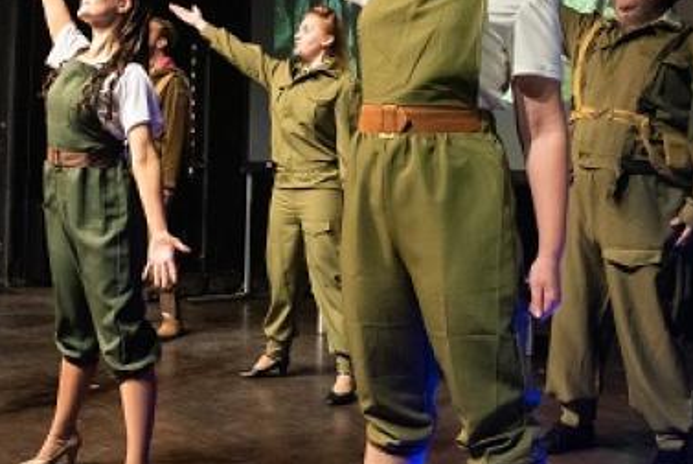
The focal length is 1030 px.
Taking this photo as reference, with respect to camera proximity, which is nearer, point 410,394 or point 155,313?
point 410,394

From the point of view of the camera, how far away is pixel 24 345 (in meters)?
5.48

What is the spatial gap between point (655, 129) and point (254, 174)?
4368 mm

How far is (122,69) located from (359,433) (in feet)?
5.68

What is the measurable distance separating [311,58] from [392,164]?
2659 mm

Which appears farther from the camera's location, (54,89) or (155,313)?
(155,313)

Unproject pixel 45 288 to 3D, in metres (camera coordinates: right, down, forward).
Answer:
(-2.36, 0.44, 7.93)

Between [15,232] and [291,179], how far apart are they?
4.19m

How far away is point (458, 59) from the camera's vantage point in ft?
6.22

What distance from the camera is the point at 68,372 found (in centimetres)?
307

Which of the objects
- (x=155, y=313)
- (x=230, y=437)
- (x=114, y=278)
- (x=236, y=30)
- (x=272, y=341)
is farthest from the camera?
(x=236, y=30)

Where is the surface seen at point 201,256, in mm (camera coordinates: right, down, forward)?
(-1184, 202, 8351)

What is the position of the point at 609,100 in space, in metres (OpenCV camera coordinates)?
(0.88, -0.44, 3.53)

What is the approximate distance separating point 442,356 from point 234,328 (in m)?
4.42

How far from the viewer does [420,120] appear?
1932 mm

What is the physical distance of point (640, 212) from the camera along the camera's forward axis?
3417mm

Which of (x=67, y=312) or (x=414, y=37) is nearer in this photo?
(x=414, y=37)

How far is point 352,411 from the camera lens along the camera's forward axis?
13.9 ft

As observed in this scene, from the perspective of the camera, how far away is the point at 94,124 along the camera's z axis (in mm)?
2856

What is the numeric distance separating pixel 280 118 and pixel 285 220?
0.46m

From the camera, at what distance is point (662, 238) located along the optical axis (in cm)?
342

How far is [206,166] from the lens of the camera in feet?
25.4

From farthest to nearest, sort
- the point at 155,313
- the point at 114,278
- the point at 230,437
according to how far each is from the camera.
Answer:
1. the point at 155,313
2. the point at 230,437
3. the point at 114,278
